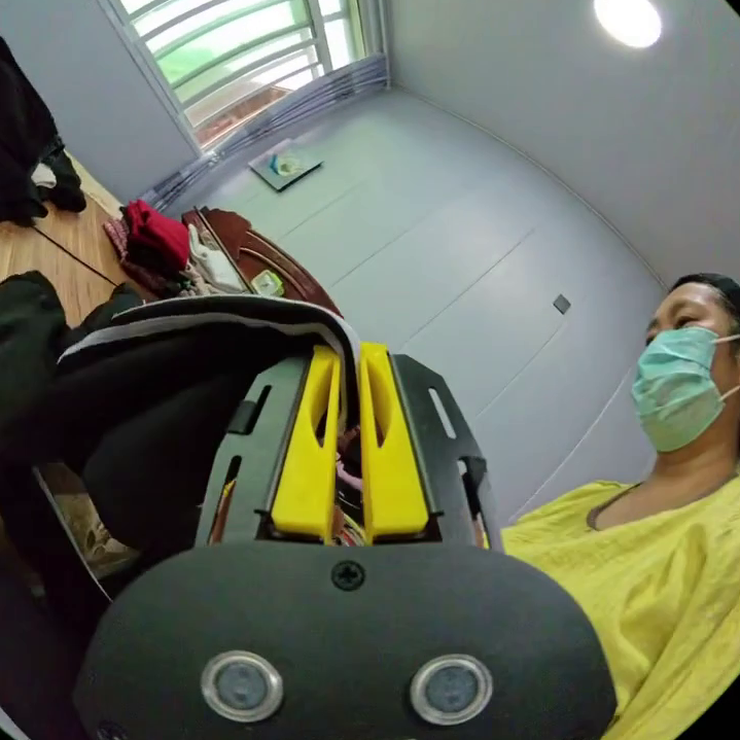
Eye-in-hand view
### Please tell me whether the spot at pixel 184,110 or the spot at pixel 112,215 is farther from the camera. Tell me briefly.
The spot at pixel 184,110 is further away.

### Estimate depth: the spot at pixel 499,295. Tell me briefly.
Approximately 185 centimetres.

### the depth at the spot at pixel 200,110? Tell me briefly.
Estimated at 167 centimetres.

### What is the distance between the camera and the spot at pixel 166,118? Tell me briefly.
It's roughly 141 centimetres from the lens.

